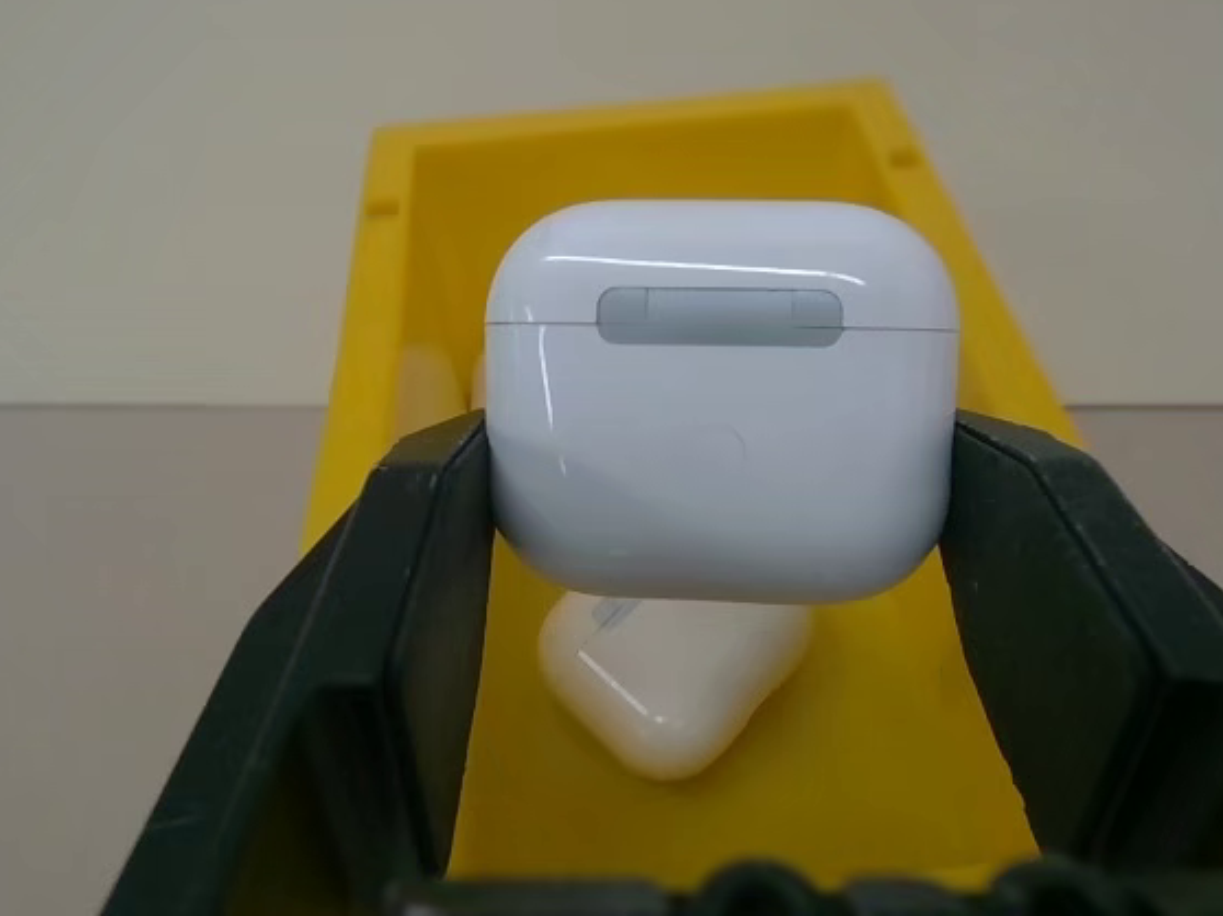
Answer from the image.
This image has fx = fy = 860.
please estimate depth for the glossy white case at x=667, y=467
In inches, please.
3.5 in.
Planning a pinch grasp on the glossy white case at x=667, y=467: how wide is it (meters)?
0.049 m.
